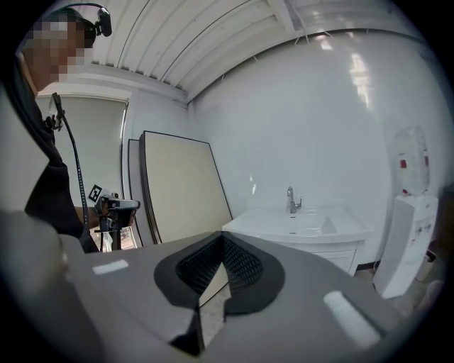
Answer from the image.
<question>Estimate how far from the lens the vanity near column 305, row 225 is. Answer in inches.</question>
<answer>Estimated at 25.7 inches.</answer>
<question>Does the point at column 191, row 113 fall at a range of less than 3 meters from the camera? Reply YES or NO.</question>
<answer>YES.</answer>
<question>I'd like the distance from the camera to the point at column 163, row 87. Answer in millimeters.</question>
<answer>The camera is 1312 millimeters from the point at column 163, row 87.</answer>
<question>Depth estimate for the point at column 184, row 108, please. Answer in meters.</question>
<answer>1.771 meters or so.</answer>
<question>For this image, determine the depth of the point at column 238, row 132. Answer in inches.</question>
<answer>50.0 inches.</answer>
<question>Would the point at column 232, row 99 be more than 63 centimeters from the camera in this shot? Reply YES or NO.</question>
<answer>YES.</answer>
